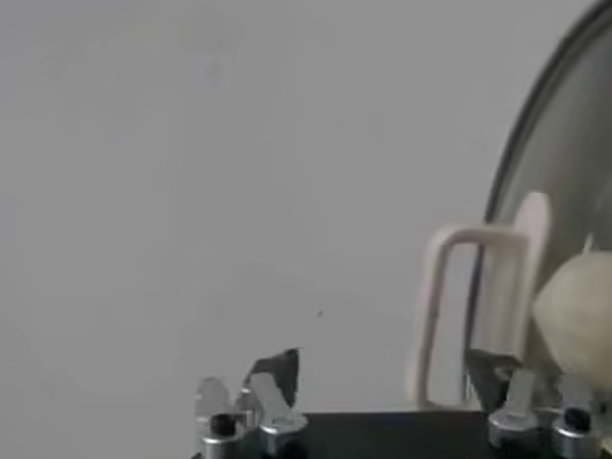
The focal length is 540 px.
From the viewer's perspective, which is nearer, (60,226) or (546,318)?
(546,318)

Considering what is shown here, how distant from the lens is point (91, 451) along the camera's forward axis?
56.7 cm

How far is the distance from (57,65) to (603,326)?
520 mm

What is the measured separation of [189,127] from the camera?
0.53m

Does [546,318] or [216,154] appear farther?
[216,154]

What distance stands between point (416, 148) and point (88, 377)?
0.40 meters

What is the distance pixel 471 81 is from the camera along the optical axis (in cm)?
51.2

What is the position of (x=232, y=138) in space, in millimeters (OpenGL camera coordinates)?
(-70, 89, -532)

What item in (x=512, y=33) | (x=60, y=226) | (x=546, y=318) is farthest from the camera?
(x=60, y=226)

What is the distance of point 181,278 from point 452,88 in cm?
32.8

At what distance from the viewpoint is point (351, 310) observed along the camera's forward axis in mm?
542

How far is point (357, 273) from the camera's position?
1.767 feet

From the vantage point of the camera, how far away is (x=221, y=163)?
0.54 metres

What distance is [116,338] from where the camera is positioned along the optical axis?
0.56 metres

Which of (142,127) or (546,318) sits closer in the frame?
(546,318)

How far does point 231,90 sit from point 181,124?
59 millimetres

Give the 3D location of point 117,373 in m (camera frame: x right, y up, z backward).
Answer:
(-0.190, -0.147, -0.558)

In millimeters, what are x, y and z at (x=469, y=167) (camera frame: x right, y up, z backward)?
(164, 61, -519)

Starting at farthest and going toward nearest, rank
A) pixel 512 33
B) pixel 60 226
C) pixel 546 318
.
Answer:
1. pixel 60 226
2. pixel 512 33
3. pixel 546 318

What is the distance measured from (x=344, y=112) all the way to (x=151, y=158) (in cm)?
19.4

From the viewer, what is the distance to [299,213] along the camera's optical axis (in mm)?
535

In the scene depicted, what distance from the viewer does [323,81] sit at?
52.1 cm

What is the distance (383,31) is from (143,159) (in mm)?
265
